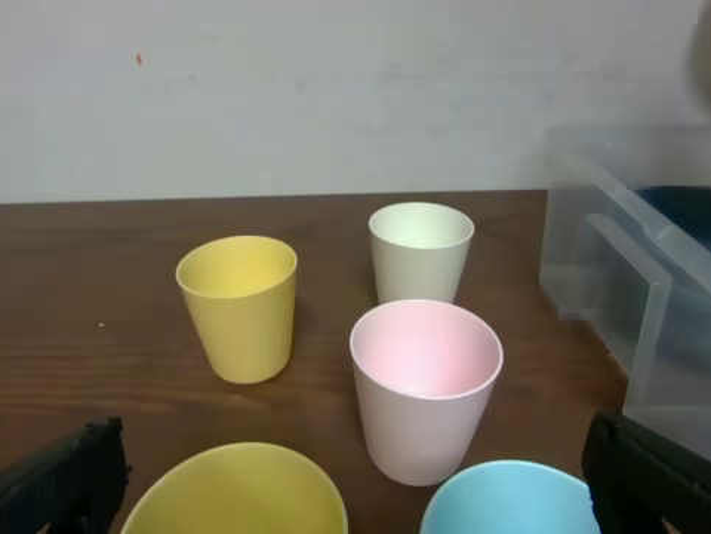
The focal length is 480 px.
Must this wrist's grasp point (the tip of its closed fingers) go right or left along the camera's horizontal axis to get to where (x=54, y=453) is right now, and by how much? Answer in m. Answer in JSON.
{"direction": "left", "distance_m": 0.046}

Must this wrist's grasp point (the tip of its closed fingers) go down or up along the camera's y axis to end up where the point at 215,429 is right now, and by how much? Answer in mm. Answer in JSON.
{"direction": "down", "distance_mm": 70}

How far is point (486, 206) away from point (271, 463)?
0.467 m

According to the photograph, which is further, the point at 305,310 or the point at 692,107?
the point at 692,107

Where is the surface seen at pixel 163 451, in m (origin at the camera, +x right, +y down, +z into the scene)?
(-0.118, 0.113, 0.292)

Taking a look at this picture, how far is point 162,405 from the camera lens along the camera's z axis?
0.323m

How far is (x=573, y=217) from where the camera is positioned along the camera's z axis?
0.373m

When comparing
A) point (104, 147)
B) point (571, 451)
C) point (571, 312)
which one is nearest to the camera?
point (571, 451)

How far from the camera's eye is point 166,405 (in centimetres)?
32.3

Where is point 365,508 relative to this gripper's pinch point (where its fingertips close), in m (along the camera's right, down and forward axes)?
(0.008, 0.097, 0.166)

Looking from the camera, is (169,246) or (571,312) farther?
(169,246)

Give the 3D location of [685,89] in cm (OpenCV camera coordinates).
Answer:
(38.5, -20.7, 56.4)

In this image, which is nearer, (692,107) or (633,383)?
(633,383)

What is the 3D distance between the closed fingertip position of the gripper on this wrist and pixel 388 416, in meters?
0.147

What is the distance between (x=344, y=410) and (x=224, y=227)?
0.302 meters

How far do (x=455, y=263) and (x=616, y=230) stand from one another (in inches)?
4.20

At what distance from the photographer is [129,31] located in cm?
50.5

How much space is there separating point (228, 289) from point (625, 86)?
50.9 centimetres

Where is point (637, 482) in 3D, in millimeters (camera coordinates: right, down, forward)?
(46, 35, 78)

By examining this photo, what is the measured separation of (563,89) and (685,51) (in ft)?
0.439

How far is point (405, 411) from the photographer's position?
226 millimetres

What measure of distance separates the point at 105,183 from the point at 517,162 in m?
0.519

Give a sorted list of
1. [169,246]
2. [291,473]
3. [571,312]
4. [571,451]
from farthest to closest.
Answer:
[169,246]
[571,312]
[571,451]
[291,473]

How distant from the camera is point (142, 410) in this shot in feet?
1.047

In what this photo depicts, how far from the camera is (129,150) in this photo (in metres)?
0.576

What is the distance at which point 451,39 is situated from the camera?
1.717 feet

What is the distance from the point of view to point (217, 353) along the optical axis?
1.051 ft
